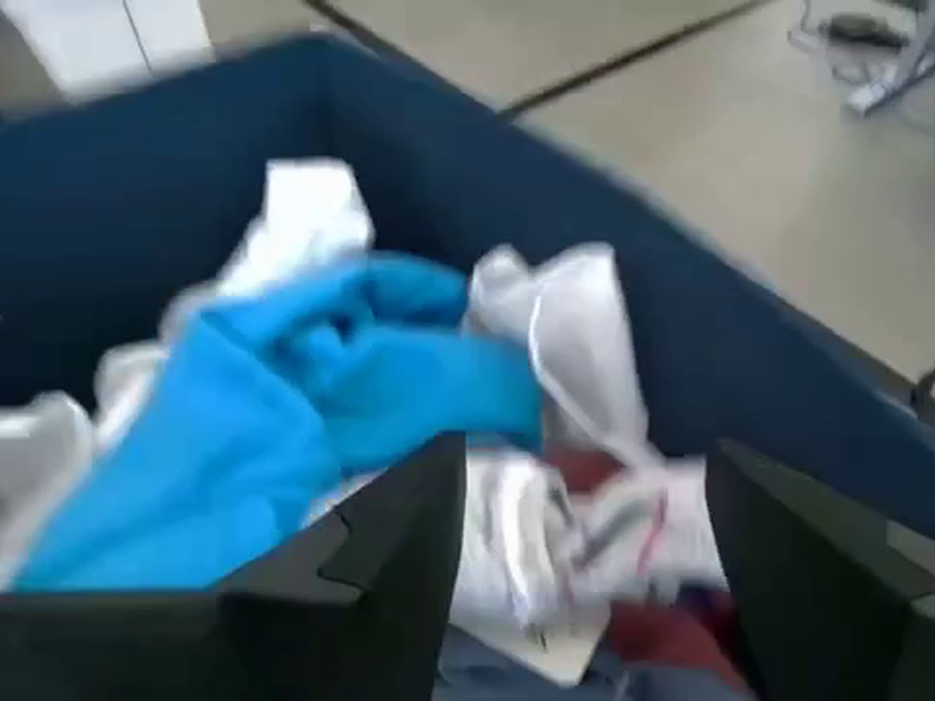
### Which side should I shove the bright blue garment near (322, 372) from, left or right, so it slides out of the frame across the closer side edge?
right

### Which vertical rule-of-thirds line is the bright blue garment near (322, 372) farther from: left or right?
right

